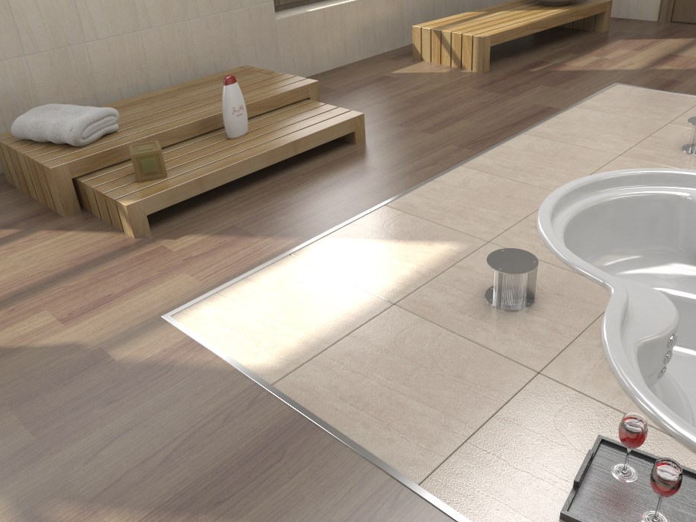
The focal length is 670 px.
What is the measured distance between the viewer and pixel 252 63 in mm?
4044

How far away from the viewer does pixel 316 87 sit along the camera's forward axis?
3.48 meters

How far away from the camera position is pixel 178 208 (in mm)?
2747

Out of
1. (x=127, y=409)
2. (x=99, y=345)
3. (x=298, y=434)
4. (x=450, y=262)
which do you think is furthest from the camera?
(x=450, y=262)

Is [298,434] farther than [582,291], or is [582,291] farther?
[582,291]

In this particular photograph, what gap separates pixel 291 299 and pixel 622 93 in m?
2.54

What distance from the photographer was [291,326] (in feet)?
6.47

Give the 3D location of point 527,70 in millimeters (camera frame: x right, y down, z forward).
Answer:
(1130, -1196, 4180)

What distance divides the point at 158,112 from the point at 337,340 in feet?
5.94

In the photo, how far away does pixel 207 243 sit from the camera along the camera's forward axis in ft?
8.08

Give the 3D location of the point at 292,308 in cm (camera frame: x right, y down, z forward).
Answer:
(-17, 15, 206)

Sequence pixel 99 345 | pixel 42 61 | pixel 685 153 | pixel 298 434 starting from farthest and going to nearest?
1. pixel 42 61
2. pixel 685 153
3. pixel 99 345
4. pixel 298 434

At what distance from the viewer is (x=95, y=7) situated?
3.28 m

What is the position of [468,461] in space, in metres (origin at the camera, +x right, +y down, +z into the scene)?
(0.27, 0.45, 1.48)

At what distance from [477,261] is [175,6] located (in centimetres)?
235

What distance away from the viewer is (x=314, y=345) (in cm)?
189

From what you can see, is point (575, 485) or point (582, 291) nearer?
point (575, 485)

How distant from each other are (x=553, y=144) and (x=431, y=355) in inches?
65.7

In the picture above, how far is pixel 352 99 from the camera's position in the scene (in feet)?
12.8

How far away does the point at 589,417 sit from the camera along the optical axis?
5.17ft

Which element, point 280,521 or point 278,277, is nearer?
point 280,521

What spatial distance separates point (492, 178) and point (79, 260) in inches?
65.3

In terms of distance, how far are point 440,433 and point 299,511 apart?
379 millimetres
